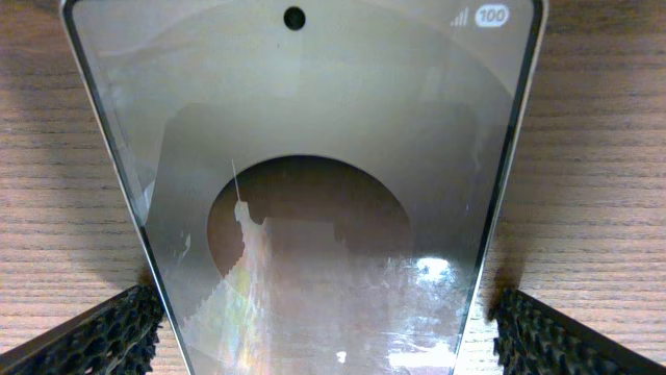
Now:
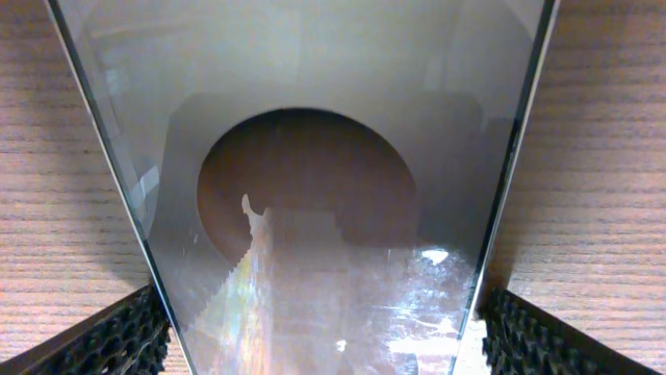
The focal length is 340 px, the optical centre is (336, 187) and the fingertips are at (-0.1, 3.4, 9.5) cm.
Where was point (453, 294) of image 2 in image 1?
[446, 319]
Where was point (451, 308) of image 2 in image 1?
[447, 334]
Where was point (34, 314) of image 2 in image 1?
[16, 320]
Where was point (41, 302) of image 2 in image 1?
[21, 310]
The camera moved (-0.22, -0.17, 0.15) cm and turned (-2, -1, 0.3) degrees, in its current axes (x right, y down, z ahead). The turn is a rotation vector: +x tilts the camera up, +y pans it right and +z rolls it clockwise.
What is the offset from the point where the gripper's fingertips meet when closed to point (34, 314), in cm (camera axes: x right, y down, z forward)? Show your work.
In image 1: (16, 320)
Lens distortion: small
Without the rotation = (16, 320) rotated by (2, 1, -0.3) degrees = (32, 306)
Disparity in y = 306 - 314 = -8 px, too small to triangulate
Depth by eye ≈ 10.0 cm
Right of the camera = (x - centre x) · depth / focal length = (34 - 336) · 10.0 / 340 = -8.9 cm
Down from the camera = (y - centre y) · depth / focal length = (314 - 187) · 10.0 / 340 = 3.7 cm
From the fingertips = (right, down, depth) - fingertips = (-8.9, 3.7, 10.0) - (-0.1, 3.4, 9.5) = (-8.8, 0.3, 0.5) cm
Would closing now pinch that exact spot? no
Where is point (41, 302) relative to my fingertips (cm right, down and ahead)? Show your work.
In image 1: (21, 310)
Lens distortion: small
Without the rotation = (21, 310) rotated by (2, 1, -0.3) degrees = (36, 297)
Disparity in x = 36 - 41 = -5 px, too small to triangulate
Depth by eye ≈ 9.8 cm
Right of the camera ≈ -8.6 cm
Down from the camera ≈ 3.4 cm
From the fingertips = (right, down, depth) - fingertips = (-8.6, 3.4, 9.8) - (-0.1, 3.4, 9.5) = (-8.5, 0.0, 0.3) cm
Would closing now pinch that exact spot? no
